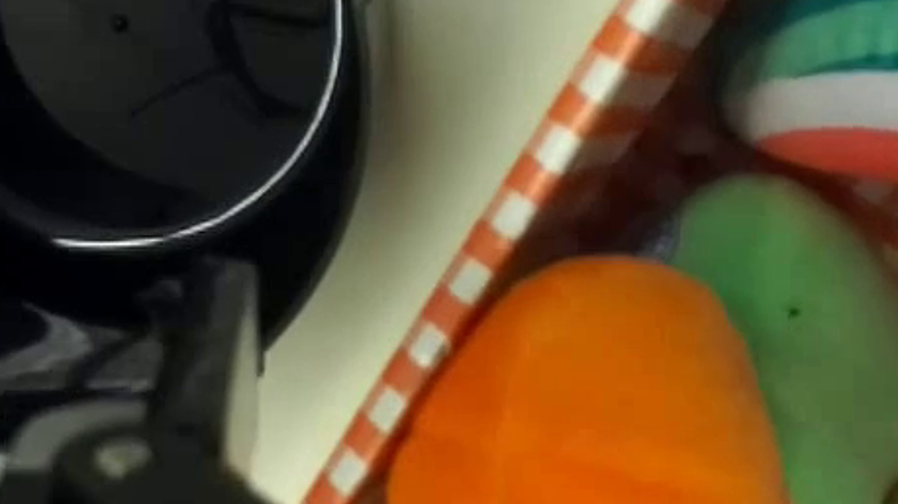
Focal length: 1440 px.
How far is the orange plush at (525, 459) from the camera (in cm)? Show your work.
Physical size ≈ 4.9 cm
Edge pixels: (390, 474), (772, 433)
Size in pixels = sqrt((772 - 390)^2 + (474 - 433)^2) = 384 px
Depth = focal length * physical size / size in pixels = 1440 * 4.9 / 384 = 18.4 cm
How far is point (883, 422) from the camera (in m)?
0.23
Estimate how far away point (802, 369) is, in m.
0.22
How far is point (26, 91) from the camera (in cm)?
28.9
